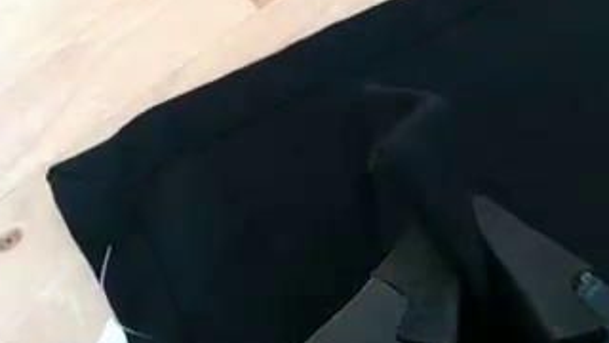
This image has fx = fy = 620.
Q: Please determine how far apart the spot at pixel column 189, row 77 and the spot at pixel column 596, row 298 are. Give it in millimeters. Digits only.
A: 135
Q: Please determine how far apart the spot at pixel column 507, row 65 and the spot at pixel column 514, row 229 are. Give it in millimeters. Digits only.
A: 105
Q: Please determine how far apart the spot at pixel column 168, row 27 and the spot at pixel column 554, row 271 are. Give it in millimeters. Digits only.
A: 139
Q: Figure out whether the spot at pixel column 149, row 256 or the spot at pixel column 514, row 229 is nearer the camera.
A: spot at pixel column 514, row 229
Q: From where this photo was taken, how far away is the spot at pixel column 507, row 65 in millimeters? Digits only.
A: 177
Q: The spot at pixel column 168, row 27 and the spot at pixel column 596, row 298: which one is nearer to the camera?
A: spot at pixel column 596, row 298
